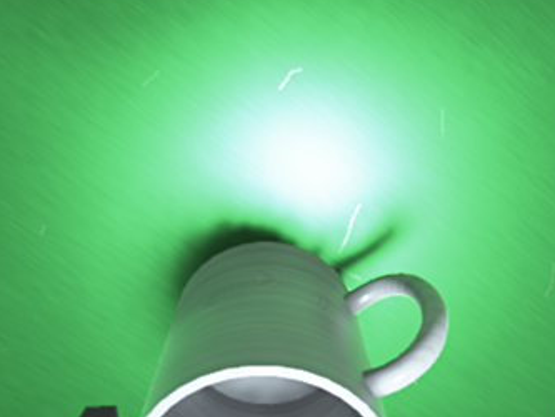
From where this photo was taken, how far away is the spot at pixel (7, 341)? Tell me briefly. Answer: Around 12.4 in.
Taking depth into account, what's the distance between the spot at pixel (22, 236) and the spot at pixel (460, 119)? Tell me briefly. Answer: They're about 8.3 in apart.
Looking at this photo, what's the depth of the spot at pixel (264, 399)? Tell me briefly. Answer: It's about 12.6 in away.
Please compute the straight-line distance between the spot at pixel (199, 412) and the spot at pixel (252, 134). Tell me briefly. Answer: The distance is about 5.2 in.
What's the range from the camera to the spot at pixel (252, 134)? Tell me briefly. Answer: Close to 11.2 in.
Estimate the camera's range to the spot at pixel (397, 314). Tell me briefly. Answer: Looks like 12.2 in.
